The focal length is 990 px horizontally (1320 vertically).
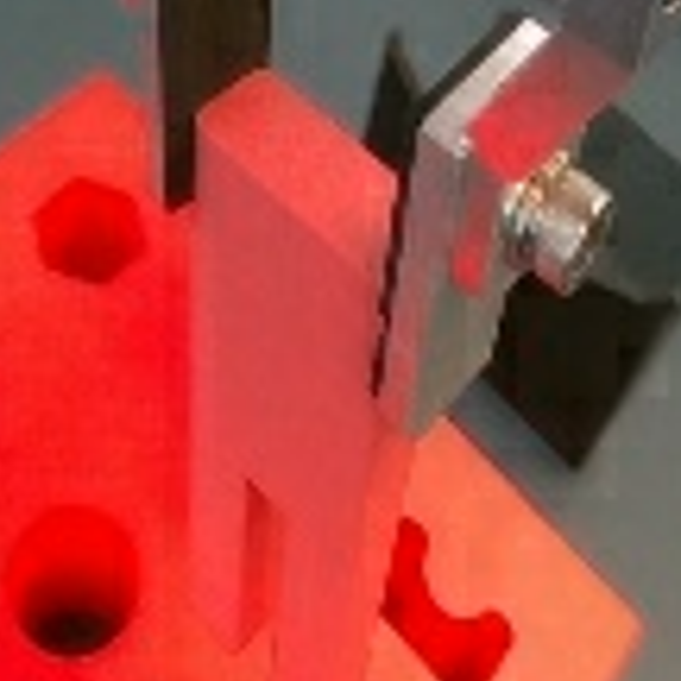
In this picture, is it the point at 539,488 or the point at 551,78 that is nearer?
the point at 551,78

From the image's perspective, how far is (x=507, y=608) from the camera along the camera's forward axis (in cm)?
28.2

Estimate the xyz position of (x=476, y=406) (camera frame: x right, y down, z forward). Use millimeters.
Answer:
(51, 19, 381)

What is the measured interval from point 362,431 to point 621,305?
207 millimetres

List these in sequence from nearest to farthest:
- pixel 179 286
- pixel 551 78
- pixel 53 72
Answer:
pixel 551 78
pixel 179 286
pixel 53 72

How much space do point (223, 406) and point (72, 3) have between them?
1.017 feet

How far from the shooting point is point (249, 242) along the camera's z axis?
14.7cm

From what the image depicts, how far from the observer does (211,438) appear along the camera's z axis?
0.581 feet

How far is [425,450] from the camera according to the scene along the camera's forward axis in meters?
0.301

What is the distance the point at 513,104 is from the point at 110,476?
0.192 metres

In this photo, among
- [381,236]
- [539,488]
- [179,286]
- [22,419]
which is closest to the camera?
[381,236]

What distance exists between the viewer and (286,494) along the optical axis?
6.58 inches

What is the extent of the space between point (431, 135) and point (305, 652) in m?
0.099

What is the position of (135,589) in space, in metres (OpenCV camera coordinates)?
(-0.057, 0.052, 0.269)

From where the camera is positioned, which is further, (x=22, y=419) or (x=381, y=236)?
(x=22, y=419)

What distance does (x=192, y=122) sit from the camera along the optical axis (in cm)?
14.3

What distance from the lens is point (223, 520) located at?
187 mm

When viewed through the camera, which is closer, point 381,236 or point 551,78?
point 551,78

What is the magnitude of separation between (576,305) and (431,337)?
9.16 inches

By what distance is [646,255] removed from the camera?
0.419m

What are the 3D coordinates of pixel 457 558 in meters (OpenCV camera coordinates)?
(0.033, 0.047, 0.286)

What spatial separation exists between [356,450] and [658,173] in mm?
305

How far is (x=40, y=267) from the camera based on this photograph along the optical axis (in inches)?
11.88
